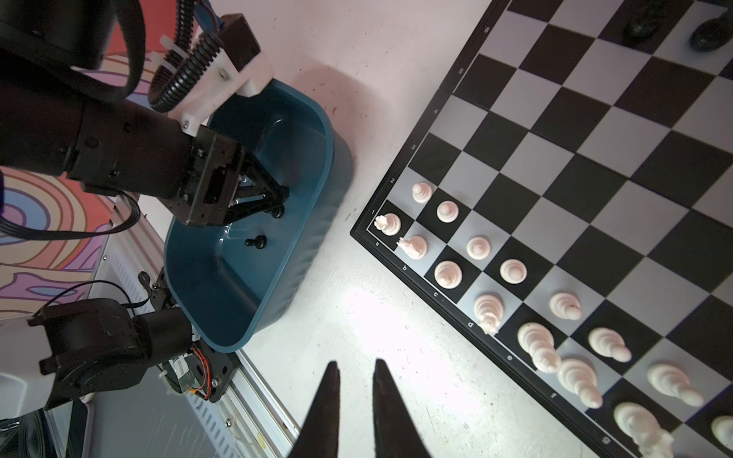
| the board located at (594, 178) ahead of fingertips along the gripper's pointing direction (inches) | 3.9 |
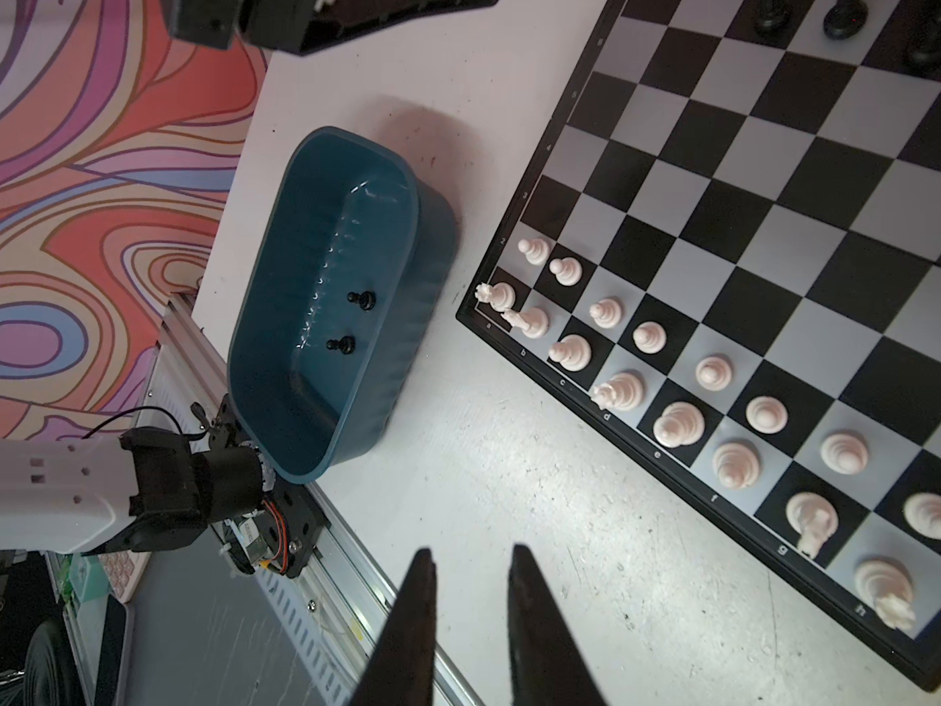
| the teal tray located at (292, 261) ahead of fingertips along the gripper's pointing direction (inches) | 13.0 |
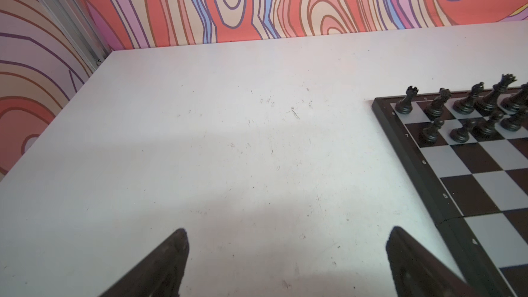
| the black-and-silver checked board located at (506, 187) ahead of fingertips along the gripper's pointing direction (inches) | 2.7 |
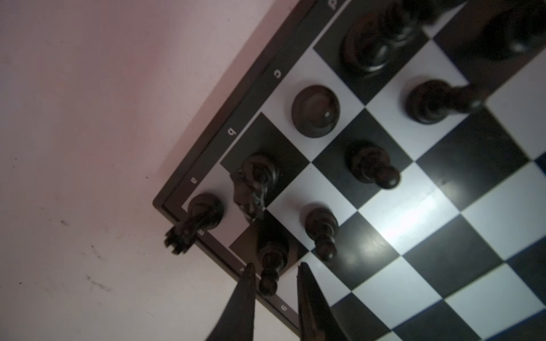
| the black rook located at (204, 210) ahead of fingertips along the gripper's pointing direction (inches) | 0.4 |
